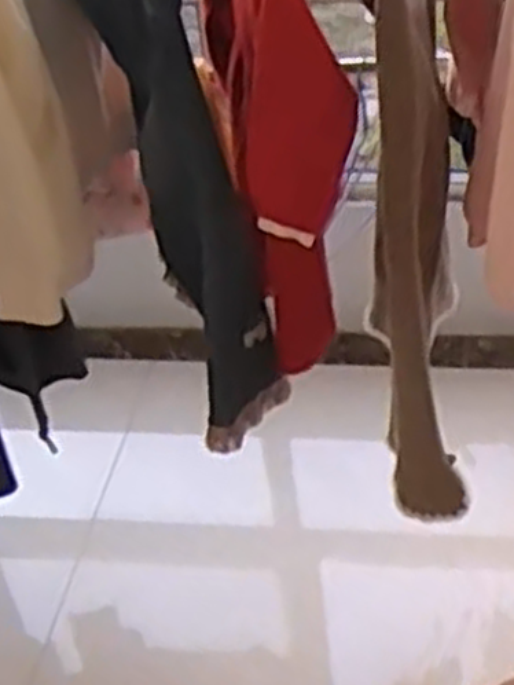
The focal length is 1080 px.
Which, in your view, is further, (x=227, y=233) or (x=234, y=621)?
(x=234, y=621)

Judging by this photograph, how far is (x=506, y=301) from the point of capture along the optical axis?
103.6 cm

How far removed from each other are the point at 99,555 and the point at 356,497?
750 mm

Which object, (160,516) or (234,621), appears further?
(234,621)

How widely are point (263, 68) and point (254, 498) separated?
1.539m

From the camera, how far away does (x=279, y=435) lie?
2.586 meters

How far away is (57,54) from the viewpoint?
1190mm

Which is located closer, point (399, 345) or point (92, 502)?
point (399, 345)

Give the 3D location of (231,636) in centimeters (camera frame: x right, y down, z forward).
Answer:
(-5.1, 63.1, 246.5)

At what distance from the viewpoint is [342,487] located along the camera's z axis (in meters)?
2.627

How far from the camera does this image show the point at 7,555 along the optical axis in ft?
6.585

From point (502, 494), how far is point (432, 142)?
1632 millimetres

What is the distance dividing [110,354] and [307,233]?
132.6cm

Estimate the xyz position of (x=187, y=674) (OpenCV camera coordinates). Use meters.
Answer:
(-0.141, 0.688, 2.393)

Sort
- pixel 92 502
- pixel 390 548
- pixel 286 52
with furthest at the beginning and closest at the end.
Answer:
1. pixel 390 548
2. pixel 92 502
3. pixel 286 52

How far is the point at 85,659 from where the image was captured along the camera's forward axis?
215.3cm

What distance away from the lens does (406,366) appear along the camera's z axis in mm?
1137

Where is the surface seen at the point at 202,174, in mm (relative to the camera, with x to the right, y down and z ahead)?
(-54, -168, 1072)

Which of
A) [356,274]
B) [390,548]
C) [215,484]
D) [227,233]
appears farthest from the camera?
[390,548]

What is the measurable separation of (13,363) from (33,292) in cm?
40.4

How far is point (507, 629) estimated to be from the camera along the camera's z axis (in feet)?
8.409

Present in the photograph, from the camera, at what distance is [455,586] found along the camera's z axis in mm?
2601

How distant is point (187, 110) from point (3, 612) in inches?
49.84
